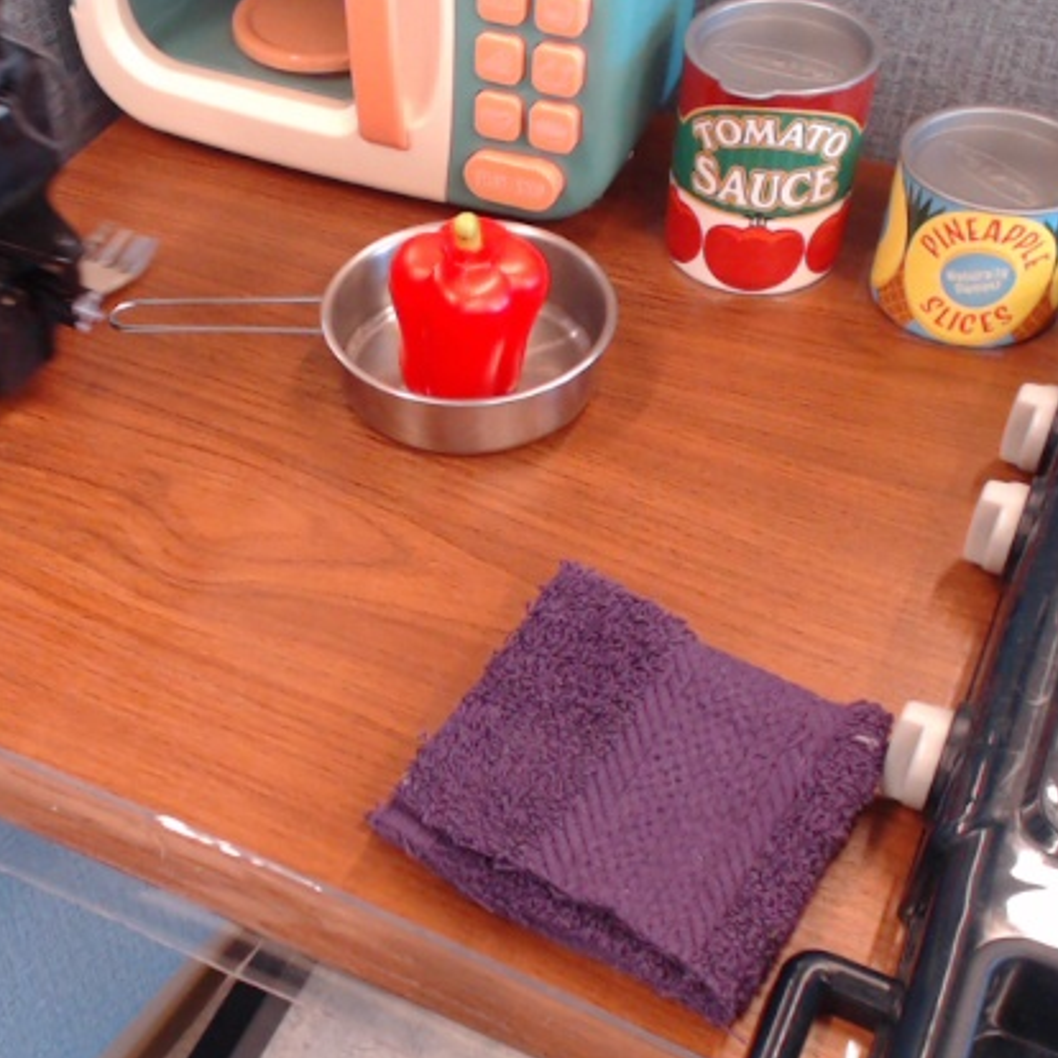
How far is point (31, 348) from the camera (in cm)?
53.4
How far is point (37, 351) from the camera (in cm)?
53.7
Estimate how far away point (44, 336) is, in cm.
53.7
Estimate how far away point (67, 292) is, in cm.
49.6
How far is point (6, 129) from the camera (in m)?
0.49
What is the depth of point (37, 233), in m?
0.49
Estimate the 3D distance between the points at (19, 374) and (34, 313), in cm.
2.4
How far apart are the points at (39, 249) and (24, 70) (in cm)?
5.6
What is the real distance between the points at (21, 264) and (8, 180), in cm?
2.7
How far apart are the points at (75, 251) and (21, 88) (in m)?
0.06
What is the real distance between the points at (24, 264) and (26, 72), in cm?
5.9
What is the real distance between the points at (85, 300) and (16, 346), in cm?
3.3
